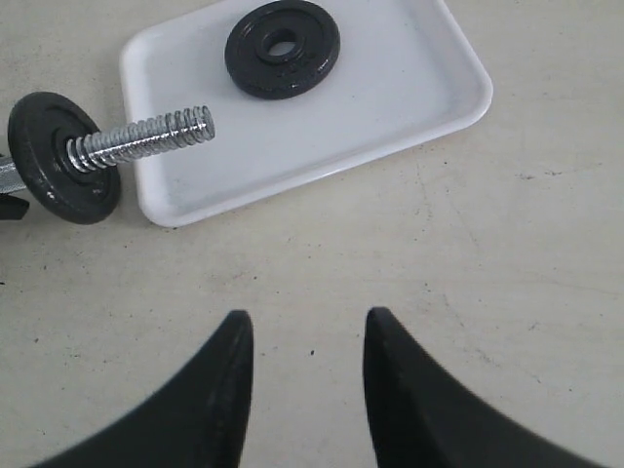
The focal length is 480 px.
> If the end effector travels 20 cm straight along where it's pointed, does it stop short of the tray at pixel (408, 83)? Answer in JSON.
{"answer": true}
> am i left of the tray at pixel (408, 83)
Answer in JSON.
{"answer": true}
